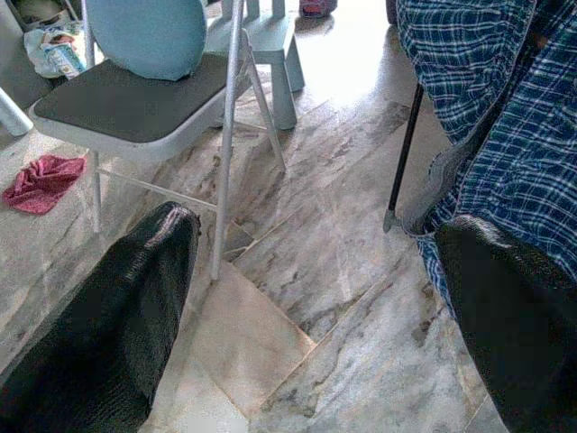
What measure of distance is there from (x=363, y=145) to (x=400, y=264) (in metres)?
0.441

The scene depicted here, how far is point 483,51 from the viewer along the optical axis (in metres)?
0.297

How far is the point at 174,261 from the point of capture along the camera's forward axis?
7.9cm

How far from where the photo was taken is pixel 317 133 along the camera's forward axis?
1.224 meters

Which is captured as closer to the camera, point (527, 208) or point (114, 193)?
point (527, 208)

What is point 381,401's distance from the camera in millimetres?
711

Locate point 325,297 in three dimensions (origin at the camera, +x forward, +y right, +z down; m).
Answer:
(0.854, 0.078, 0.193)

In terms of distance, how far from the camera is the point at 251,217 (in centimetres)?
101.7

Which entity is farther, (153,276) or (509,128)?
(509,128)

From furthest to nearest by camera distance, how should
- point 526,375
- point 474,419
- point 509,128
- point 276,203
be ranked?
point 276,203, point 474,419, point 509,128, point 526,375

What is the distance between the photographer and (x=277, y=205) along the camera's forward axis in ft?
3.403

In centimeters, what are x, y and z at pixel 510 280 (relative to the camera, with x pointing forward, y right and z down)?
(7.3, 4.3, 1.3)

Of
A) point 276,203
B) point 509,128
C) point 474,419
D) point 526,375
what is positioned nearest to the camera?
point 526,375

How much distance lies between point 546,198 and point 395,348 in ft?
1.938

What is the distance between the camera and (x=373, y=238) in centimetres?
94.2

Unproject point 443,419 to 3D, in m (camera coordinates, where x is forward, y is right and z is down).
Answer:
(0.683, 0.282, 0.382)

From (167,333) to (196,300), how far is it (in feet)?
2.758

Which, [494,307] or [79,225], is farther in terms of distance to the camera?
[79,225]

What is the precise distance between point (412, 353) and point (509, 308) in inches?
30.25

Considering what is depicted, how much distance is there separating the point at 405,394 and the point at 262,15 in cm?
118.3

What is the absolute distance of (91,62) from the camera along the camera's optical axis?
862 mm

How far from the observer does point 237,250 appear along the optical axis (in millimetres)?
953

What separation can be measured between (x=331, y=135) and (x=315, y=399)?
0.798m
